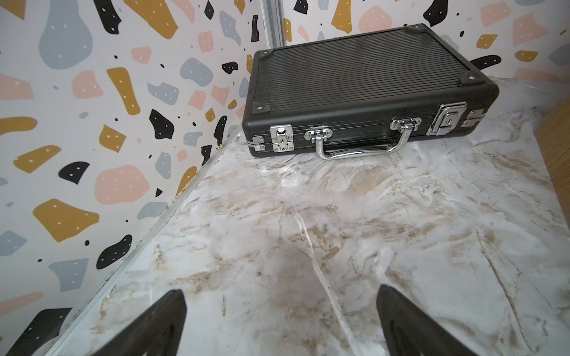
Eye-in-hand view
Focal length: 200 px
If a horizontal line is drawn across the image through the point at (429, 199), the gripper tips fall below it.
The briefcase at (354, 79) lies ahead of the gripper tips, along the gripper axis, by 9.2 in.
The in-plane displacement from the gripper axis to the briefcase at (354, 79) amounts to 3.9 in to the right and 3.4 in up.
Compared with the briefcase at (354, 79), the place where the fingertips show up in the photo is lower.
